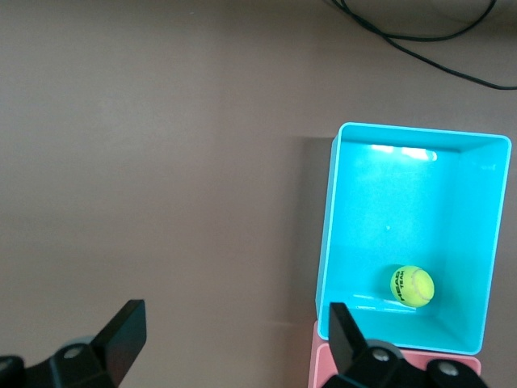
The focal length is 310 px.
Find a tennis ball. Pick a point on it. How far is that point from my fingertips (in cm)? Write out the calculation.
Where the fingertips would meet: pixel (239, 309), depth ≈ 16.4 cm
Tennis ball: pixel (413, 285), depth ≈ 48.4 cm
Forward = object depth - fingertip depth = 48.4 - 16.4 = 32.0 cm
Right of the fingertips ≈ 24.9 cm
Down from the fingertips ≈ 8.1 cm
Straight-line distance = sqrt(forward^2 + right^2 + down^2) = sqrt(32.0^2 + 24.9^2 + 8.1^2) = 41.3 cm
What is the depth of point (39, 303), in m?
0.579
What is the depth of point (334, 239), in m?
0.543
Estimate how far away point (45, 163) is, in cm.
56.2
